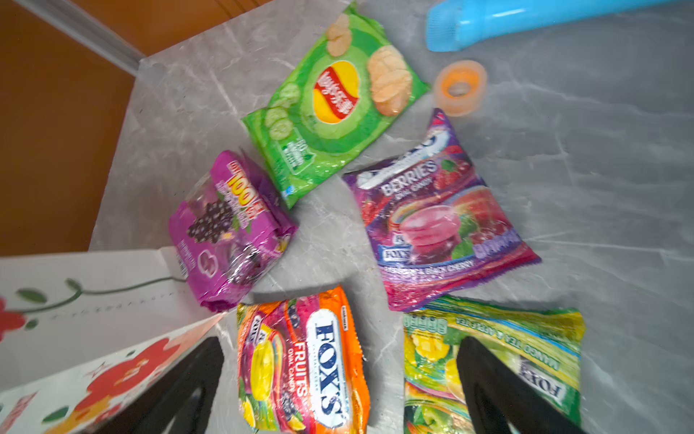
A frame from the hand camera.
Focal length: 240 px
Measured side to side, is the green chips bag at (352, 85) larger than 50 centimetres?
No

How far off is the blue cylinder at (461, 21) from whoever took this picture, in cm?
Around 24.5 centimetres

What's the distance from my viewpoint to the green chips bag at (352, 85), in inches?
Around 12.1 inches

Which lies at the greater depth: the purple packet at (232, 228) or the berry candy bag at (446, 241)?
The purple packet

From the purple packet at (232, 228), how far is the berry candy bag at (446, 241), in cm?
Around 23.2 centimetres

